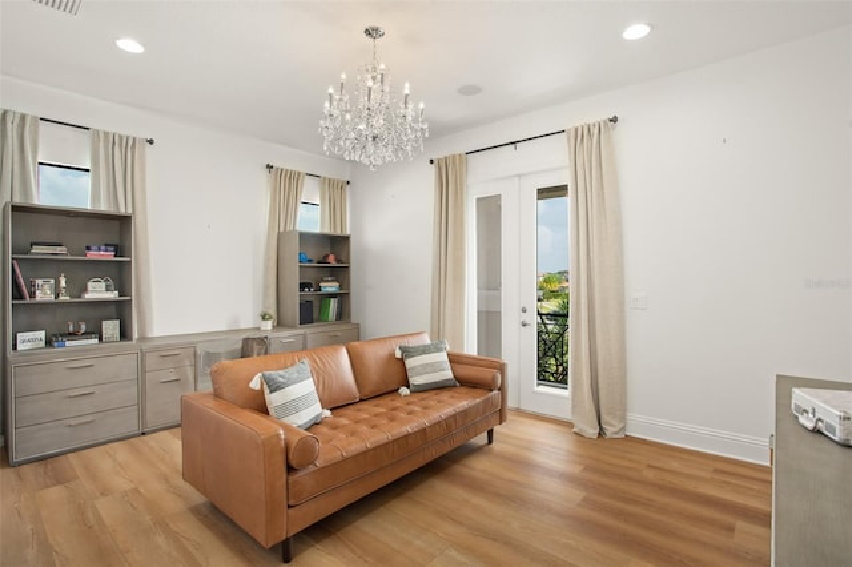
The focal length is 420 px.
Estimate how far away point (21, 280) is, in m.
3.32
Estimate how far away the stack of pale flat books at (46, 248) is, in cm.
348.1
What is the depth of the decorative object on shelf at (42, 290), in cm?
343.2
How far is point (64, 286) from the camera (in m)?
3.58
